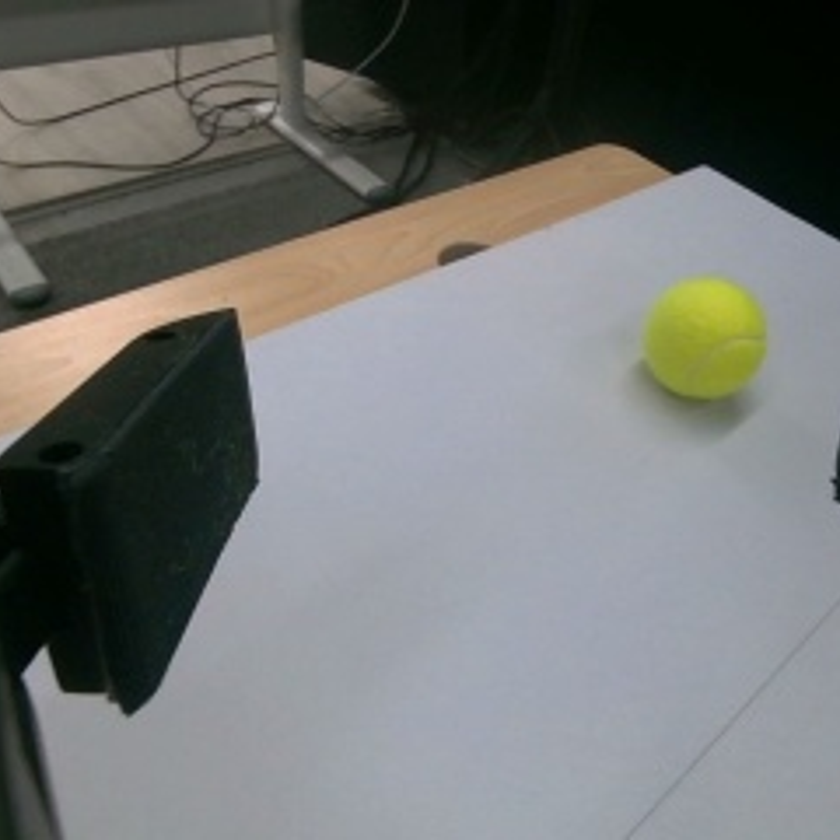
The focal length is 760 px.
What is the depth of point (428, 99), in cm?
193.7
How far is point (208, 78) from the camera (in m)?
2.211
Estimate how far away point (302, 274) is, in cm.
49.9
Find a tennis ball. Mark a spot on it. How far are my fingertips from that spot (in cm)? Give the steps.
Where the fingertips would meet: at (533, 387), depth: about 10.8 cm
Tennis ball: at (705, 323), depth: about 39.1 cm
Ahead = object depth - fingertip depth = 39.1 - 10.8 = 28.3 cm
Right of the fingertips: about 10.1 cm
Down from the fingertips: about -4.5 cm
Distance = sqrt(ahead^2 + right^2 + down^2) = sqrt(28.3^2 + 10.1^2 + (-4.5)^2) = 30.4 cm
